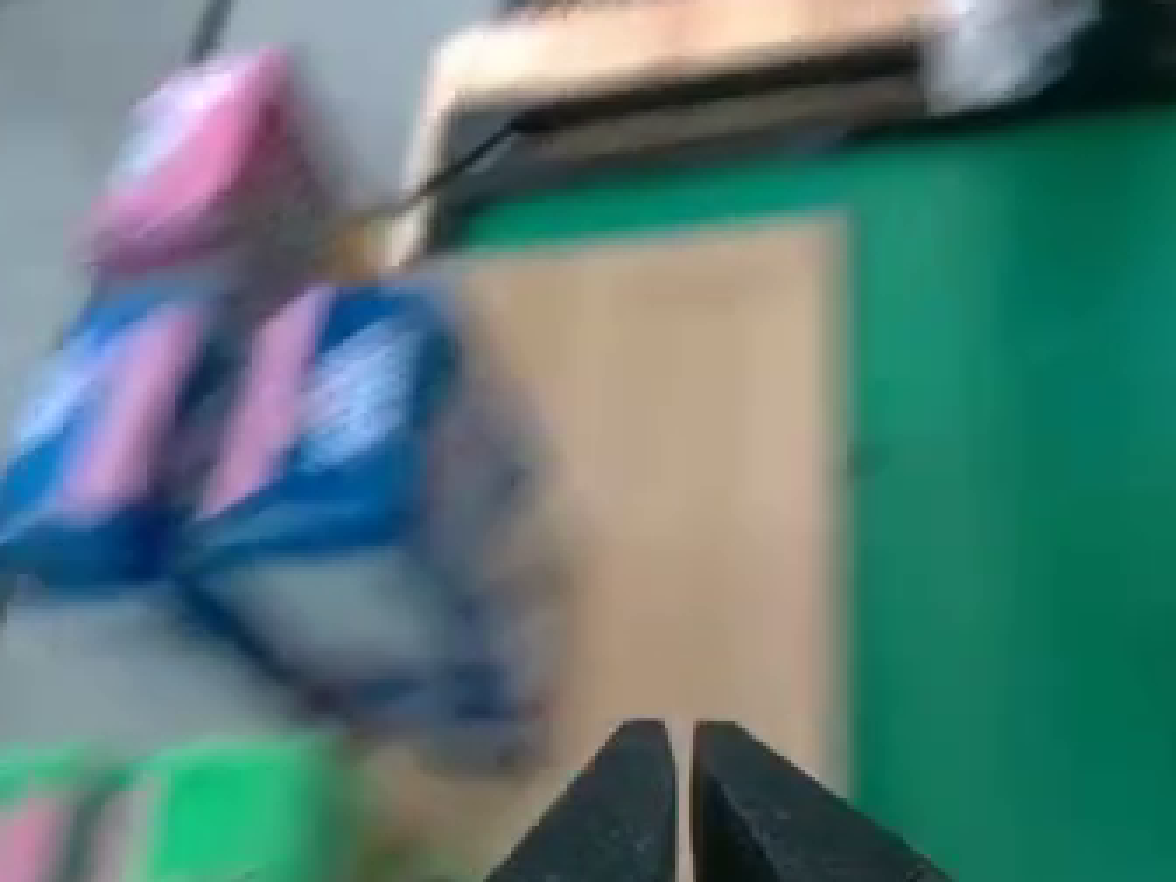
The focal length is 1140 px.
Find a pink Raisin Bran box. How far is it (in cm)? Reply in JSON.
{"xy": [222, 204], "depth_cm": 29.1}
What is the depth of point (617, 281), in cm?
40.5
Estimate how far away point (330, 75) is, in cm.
226.7
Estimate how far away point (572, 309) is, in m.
0.404
